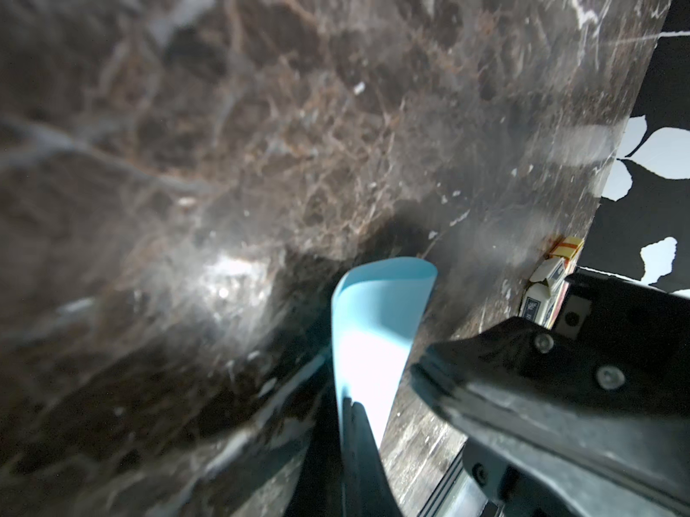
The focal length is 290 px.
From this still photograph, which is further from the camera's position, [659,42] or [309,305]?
[659,42]

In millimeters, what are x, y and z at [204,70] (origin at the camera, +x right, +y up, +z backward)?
(-21, 27, -44)

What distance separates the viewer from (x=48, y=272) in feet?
0.127

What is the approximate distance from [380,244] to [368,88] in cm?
4.0

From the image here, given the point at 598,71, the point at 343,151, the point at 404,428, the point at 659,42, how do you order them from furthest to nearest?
the point at 659,42, the point at 598,71, the point at 404,428, the point at 343,151

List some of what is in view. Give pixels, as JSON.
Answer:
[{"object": "sheet", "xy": [382, 321]}]

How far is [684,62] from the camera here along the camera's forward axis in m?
0.450

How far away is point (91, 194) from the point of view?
0.039 m

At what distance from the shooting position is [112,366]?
0.048 metres

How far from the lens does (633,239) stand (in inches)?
21.90

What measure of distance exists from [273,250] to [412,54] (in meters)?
0.059

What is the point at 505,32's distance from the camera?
10.3cm

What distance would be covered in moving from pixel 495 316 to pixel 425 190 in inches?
6.48

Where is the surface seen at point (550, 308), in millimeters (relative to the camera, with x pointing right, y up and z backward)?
(206, -47, -290)

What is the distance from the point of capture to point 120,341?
0.156 ft

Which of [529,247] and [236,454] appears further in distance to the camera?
[529,247]

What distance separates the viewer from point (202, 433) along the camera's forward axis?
0.065m
